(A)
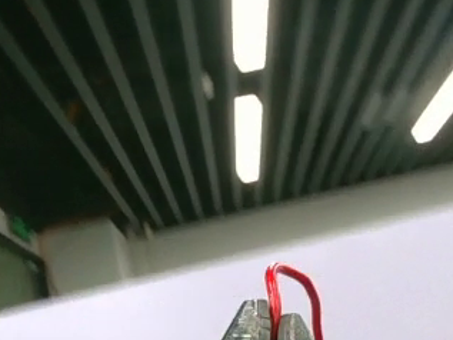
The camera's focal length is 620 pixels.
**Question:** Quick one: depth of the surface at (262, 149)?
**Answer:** approximately 3.90 metres

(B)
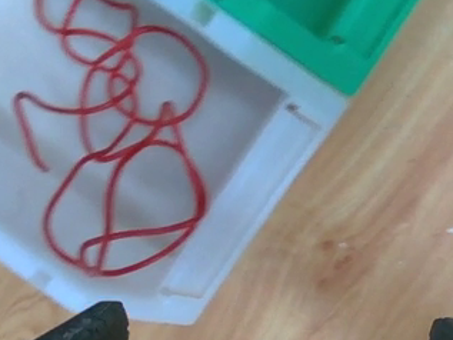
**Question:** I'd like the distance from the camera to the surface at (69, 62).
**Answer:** approximately 0.30 metres

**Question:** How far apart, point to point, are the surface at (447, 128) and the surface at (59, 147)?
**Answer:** approximately 0.18 metres

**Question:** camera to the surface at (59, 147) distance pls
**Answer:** approximately 0.30 metres

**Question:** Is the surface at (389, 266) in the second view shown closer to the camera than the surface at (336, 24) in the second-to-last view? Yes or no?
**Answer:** yes

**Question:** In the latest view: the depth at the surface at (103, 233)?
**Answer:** approximately 0.28 metres

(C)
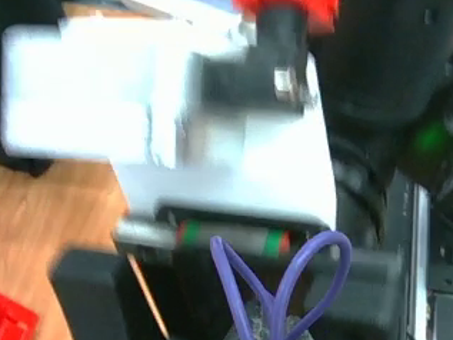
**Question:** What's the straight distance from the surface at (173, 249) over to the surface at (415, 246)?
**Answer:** approximately 0.48 metres

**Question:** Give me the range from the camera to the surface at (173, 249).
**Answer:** approximately 0.16 metres

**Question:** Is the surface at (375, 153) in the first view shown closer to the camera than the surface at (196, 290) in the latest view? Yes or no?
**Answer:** no

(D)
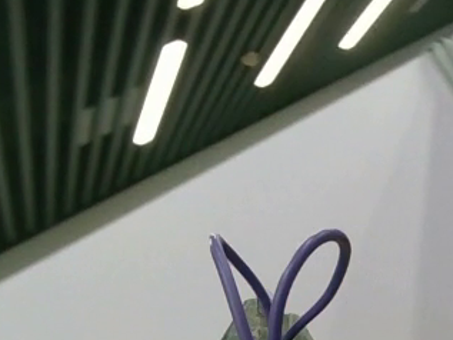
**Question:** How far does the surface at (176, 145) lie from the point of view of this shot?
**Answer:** approximately 4.07 metres

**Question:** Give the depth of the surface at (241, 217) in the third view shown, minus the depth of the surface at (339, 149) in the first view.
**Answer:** -3.94 metres

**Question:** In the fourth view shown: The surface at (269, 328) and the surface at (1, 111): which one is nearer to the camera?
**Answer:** the surface at (269, 328)

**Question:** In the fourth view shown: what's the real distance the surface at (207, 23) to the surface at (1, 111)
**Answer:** approximately 1.05 metres

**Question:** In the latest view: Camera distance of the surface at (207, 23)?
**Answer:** approximately 3.14 metres

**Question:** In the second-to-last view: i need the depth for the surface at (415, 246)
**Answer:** approximately 0.60 metres

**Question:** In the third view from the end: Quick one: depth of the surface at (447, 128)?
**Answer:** approximately 0.27 metres

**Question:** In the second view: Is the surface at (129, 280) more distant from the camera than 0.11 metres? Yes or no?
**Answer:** yes

